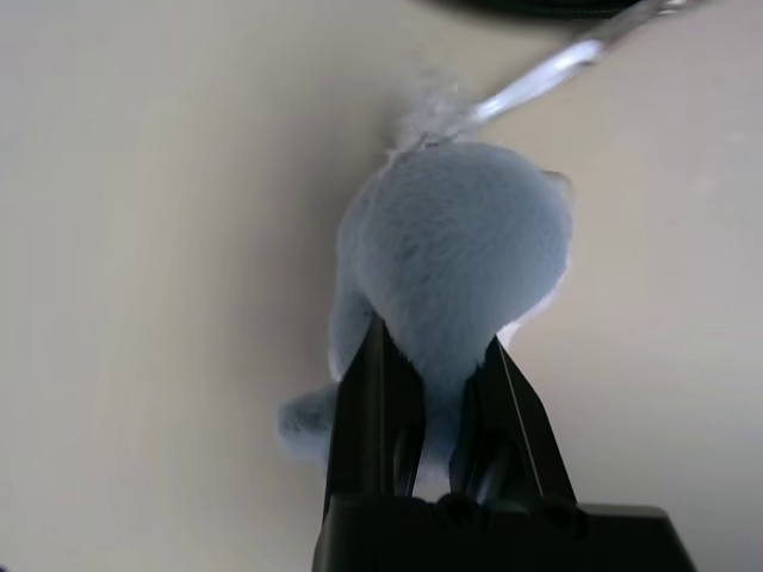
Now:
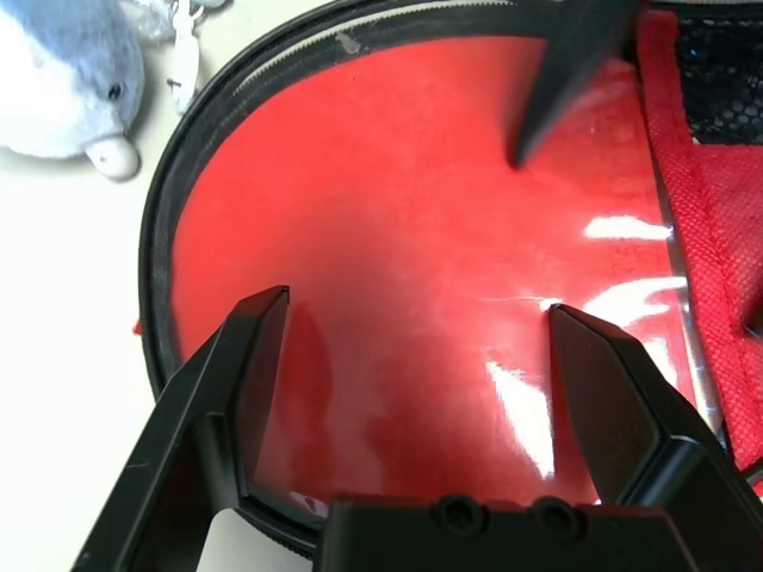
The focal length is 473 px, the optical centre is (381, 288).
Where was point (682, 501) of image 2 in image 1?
on the gripper
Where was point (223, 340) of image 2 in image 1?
on the gripper
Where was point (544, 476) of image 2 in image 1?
out of view
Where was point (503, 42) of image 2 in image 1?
out of view
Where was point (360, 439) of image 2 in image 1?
out of view
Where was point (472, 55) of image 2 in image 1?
out of view
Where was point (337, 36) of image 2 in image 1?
out of view
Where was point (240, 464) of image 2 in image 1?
on the gripper
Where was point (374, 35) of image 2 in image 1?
out of view
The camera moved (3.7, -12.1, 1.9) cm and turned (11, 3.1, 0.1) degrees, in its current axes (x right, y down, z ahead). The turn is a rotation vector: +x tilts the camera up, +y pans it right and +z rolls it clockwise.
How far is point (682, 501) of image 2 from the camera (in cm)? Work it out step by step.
Same point in image 1: it moves with the camera, so can't triangulate
Depth by eye: about 8.0 cm
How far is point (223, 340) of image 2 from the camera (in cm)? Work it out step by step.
Same point in image 1: it moves with the camera, so can't triangulate
Depth by eye: about 9.7 cm
